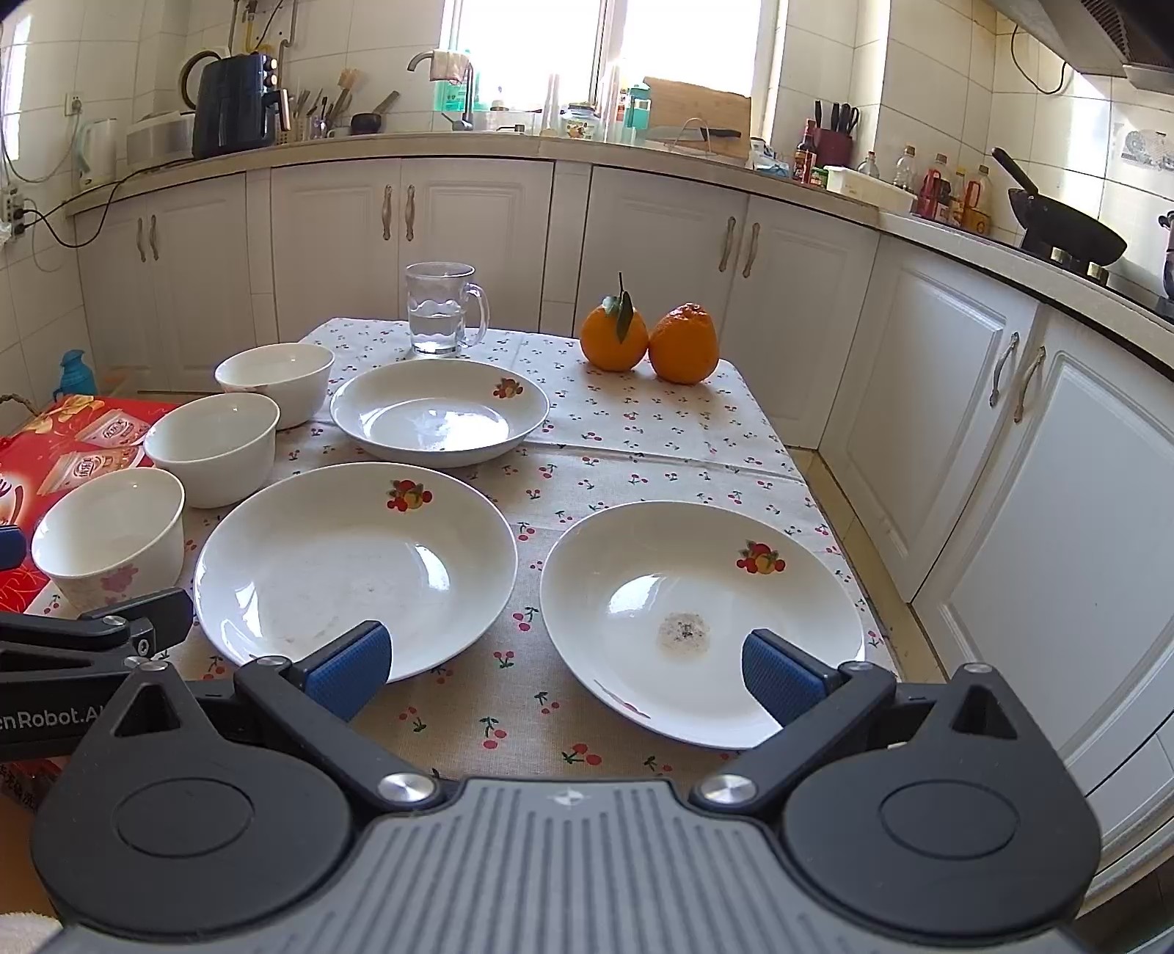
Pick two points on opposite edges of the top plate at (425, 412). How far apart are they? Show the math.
Physical size ~ 17.7 cm
Edges: (332, 413), (547, 413)
Size in pixels = 547 - 332 = 215 px
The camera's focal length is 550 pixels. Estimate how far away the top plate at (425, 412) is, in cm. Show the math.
Depth = focal length * physical size / size in pixels = 550 * 17.7 / 215 = 45.3 cm
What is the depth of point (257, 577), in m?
0.28
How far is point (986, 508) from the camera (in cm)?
76.4
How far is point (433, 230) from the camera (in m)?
1.17
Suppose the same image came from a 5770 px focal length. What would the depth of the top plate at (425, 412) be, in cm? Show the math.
Depth = focal length * physical size / size in pixels = 5770 * 17.7 / 215 = 475.0 cm
